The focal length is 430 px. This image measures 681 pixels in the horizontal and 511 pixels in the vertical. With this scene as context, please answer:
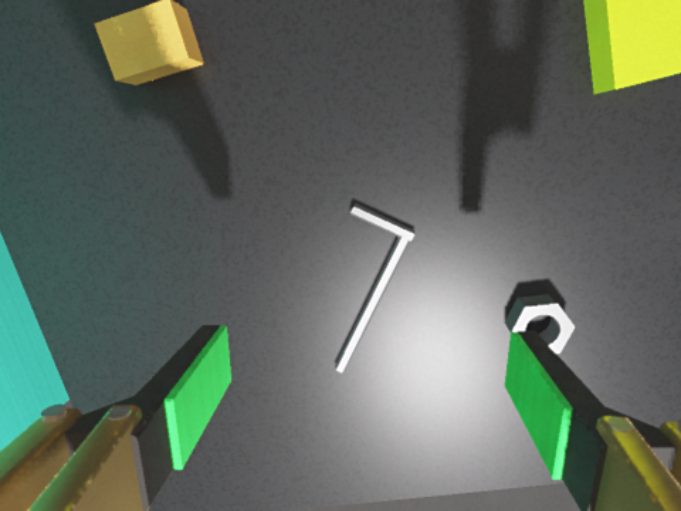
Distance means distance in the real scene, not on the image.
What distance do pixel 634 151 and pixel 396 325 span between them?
13.9 centimetres

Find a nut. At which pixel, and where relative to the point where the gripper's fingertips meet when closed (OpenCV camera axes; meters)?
[536,307], offset (0.084, -0.010, 0.052)

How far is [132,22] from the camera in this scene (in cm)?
18.5

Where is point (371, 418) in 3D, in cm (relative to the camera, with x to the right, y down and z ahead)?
(1.8, 9.2, 24.0)

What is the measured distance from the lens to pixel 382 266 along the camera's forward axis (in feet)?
0.709

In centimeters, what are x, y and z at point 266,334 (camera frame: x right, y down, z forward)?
(-4.0, 4.3, 23.4)

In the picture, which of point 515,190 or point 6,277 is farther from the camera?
point 6,277

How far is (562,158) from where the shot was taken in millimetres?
192

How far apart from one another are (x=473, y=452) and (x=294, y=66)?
224mm

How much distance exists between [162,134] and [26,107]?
0.069m

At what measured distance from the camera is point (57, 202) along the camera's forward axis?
0.750 feet

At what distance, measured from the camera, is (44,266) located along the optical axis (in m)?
0.239

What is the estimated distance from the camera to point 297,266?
0.222 meters

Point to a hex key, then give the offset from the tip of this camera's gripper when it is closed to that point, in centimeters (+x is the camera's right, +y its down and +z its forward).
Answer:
(380, 281), offset (1.1, -2.1, 6.7)

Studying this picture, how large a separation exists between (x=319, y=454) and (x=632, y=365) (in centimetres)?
17.7

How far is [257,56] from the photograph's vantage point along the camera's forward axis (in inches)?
7.78

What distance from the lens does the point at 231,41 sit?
0.197 metres

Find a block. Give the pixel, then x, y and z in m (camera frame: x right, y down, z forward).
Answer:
(149, 43), at (-0.081, -0.091, 0.187)

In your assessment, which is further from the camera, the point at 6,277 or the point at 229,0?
the point at 6,277
